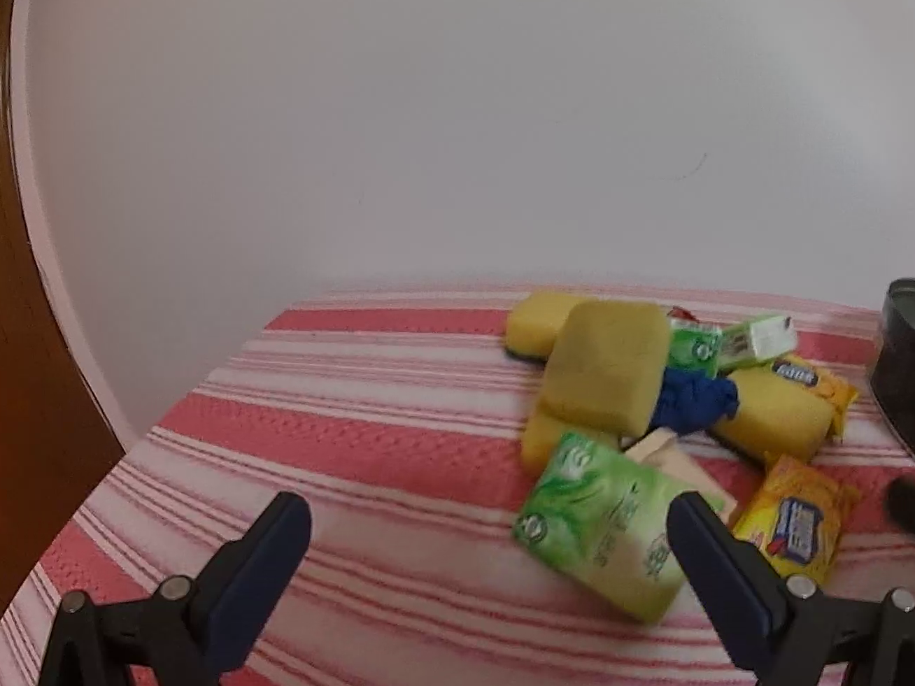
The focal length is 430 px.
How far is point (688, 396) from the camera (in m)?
0.200
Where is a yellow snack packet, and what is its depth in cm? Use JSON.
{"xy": [792, 519], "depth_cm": 14.3}
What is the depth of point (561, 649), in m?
0.148
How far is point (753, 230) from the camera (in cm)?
36.7
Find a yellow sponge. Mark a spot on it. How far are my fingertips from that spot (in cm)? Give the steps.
Where the fingertips would meet: at (492, 474), depth ≈ 13.1 cm
Yellow sponge: at (602, 380), depth ≈ 20.0 cm
Forward = object depth − fingertip depth = 20.0 − 13.1 = 6.9 cm
Right of the fingertips ≈ 5.2 cm
Down from the fingertips ≈ -2.6 cm
Distance = √(forward² + right² + down²) = √(6.9² + 5.2² + (-2.6)²) = 9.0 cm
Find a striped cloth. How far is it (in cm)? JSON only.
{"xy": [420, 664], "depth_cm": 14.9}
